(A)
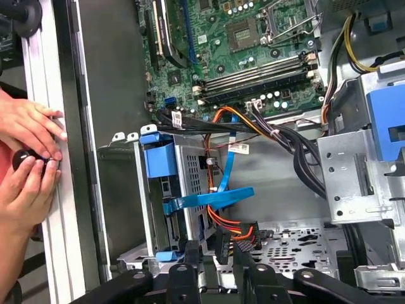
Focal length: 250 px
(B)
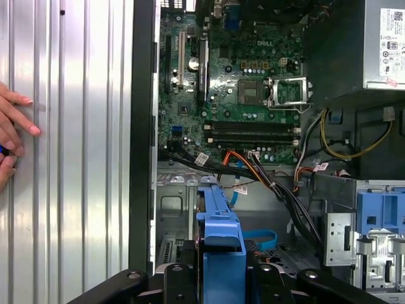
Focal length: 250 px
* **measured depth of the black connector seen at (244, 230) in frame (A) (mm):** 219
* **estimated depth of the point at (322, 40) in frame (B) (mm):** 375
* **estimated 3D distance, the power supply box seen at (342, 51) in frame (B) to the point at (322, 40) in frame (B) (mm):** 59
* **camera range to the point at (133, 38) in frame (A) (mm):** 383
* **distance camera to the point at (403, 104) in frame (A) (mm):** 153
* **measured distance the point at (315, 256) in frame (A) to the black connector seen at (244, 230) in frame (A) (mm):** 71
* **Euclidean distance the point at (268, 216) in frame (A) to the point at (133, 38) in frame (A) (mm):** 332
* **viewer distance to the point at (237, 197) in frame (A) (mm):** 193
